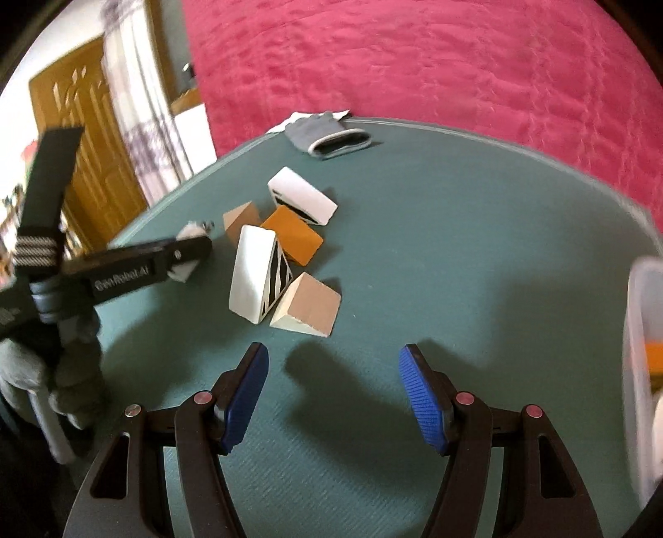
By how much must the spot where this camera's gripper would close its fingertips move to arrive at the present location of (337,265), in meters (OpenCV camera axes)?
(0.003, -0.047, 0.046)

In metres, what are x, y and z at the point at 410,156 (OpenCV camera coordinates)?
(0.096, -0.153, 0.278)

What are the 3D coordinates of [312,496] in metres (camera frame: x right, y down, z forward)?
(-0.009, 0.097, 0.084)

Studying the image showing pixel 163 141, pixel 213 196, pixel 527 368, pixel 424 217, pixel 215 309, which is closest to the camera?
pixel 527 368

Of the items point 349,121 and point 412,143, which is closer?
point 412,143

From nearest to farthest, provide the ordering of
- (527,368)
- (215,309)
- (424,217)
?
1. (527,368)
2. (215,309)
3. (424,217)

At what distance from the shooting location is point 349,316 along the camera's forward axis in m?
0.15

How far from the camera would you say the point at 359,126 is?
385 millimetres

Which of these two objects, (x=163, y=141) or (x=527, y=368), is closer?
(x=527, y=368)

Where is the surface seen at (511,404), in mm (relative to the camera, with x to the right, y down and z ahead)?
(90, 63, 94)

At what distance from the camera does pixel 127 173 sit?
1.55 meters

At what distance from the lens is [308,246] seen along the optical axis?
0.602 feet

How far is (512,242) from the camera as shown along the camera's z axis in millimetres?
163

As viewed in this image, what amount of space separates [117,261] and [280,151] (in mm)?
323

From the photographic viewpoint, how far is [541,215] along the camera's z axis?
178 mm

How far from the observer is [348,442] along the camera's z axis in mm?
100

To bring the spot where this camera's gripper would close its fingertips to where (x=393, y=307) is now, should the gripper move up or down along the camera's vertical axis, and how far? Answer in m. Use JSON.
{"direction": "up", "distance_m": 0.021}

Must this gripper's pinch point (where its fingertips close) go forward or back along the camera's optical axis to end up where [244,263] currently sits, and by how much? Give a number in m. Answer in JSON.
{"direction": "forward", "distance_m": 0.020}

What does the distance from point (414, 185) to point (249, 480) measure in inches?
10.44

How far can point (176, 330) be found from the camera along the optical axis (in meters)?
0.16

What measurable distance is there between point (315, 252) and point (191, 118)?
174.6cm

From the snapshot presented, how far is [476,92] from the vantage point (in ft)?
0.94

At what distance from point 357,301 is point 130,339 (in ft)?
0.61

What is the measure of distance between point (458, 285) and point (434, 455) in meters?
0.10

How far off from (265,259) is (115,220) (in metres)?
2.43

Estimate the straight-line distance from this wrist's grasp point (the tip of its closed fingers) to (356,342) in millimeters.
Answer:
14

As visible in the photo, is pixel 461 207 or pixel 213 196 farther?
pixel 213 196
